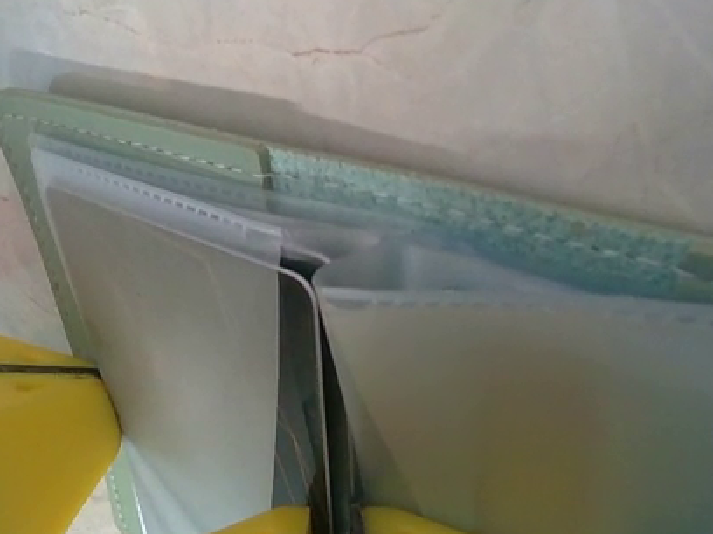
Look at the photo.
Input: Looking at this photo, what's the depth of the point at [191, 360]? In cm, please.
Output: 9.7 cm
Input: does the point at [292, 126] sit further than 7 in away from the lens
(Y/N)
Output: N
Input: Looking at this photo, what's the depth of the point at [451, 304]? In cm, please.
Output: 6.6 cm
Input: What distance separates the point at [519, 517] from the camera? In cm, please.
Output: 7.3 cm
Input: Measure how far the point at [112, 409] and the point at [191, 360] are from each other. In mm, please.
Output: 35 mm
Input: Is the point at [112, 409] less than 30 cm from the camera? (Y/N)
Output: Y
